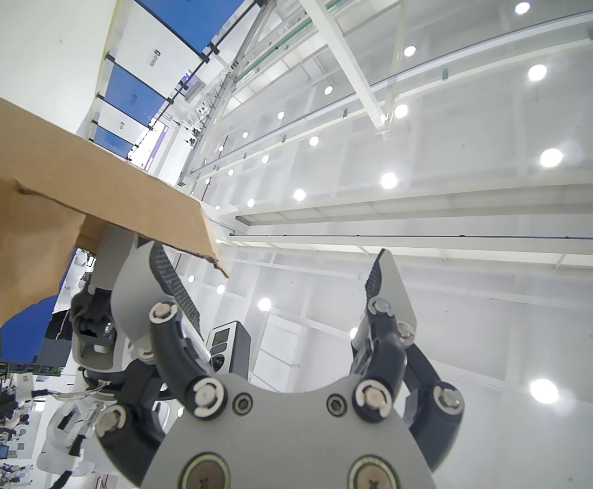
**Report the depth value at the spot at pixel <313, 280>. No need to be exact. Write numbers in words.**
Six hundred forty-seven centimetres.

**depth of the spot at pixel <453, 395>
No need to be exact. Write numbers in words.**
Seven centimetres.

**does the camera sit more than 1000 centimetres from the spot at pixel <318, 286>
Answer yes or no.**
No.

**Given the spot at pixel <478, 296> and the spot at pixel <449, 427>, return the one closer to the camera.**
The spot at pixel <449, 427>.

